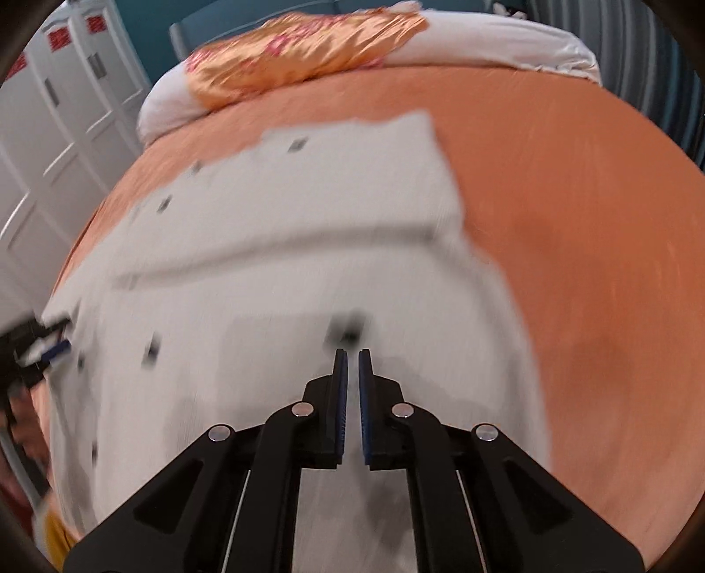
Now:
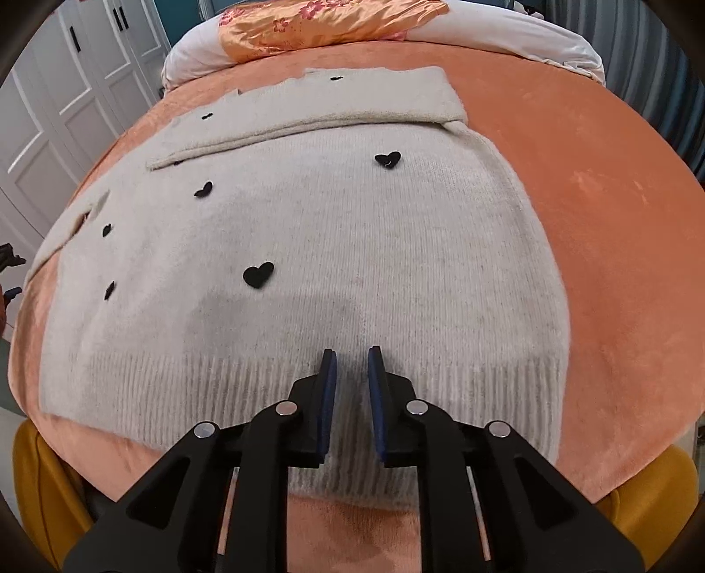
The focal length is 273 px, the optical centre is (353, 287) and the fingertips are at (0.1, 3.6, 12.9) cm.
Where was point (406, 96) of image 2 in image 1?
[379, 181]
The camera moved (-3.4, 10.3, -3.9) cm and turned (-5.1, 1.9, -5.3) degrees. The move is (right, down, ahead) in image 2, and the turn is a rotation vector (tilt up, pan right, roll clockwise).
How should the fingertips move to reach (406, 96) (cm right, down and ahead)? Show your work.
Same point in image 1: (379, 181)
Lens distortion: too large to triangulate
Depth ≈ 23.2 cm
Right of the camera ≈ 5.6 cm
Down from the camera ≈ -20.1 cm
From the fingertips = (right, down, depth) - fingertips = (5.6, -20.1, 23.2) - (0.1, 3.6, 12.9) = (5.5, -23.7, 10.3) cm
Would the fingertips close on that exact spot? no
